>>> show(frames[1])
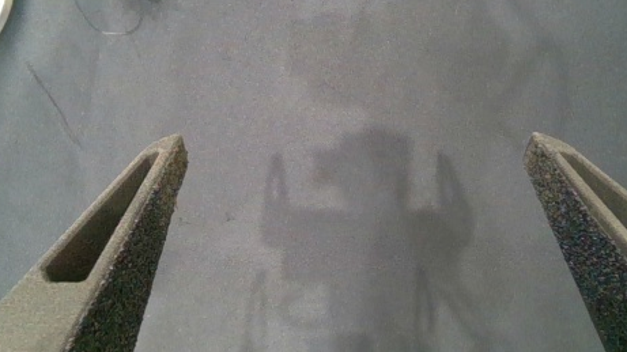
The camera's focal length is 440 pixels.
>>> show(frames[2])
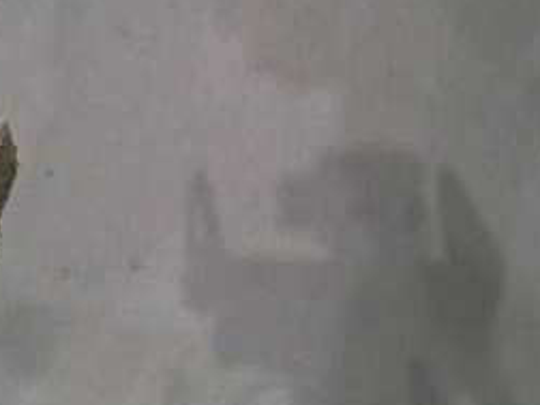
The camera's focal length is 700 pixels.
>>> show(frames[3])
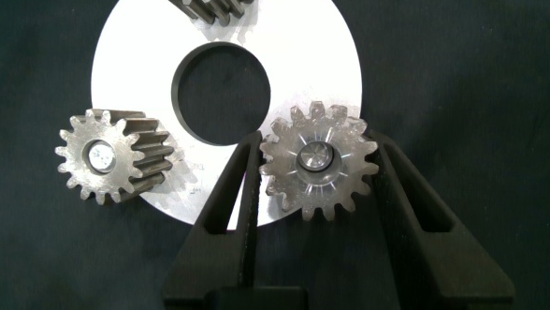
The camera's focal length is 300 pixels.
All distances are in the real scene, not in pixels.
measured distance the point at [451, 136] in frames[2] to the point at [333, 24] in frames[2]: 7 cm.
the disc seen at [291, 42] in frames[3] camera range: 14 cm.
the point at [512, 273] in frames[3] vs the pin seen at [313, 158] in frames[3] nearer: The pin seen at [313, 158] in frames[3].
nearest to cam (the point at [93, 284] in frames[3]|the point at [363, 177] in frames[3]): The point at [363, 177] in frames[3].
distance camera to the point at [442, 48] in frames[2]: 29 cm.
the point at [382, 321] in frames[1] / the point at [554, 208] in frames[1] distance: 20 cm.
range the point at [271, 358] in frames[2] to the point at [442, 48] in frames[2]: 15 cm.
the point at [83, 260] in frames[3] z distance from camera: 18 cm.
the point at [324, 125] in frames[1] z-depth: 28 cm.
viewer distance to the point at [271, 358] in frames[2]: 30 cm.
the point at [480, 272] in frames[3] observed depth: 6 cm.
